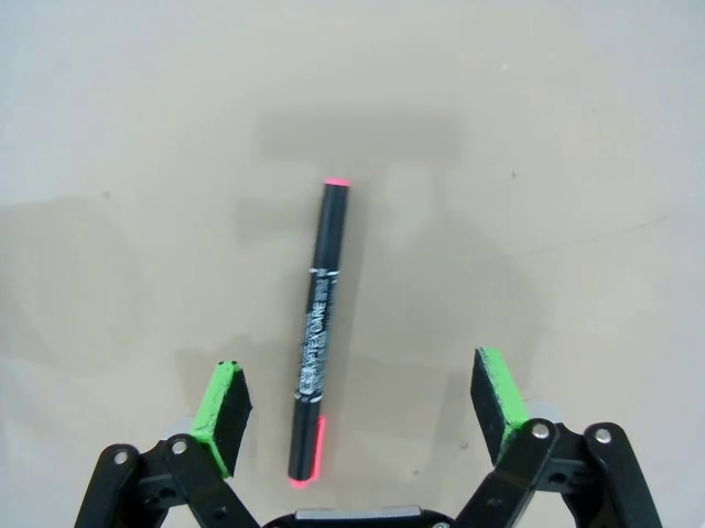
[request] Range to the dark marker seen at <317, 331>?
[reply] 146 millimetres from the camera.
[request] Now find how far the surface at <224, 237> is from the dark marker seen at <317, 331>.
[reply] 51 millimetres
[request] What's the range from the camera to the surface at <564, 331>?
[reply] About 162 millimetres.
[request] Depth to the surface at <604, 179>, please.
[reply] That's 149 millimetres.
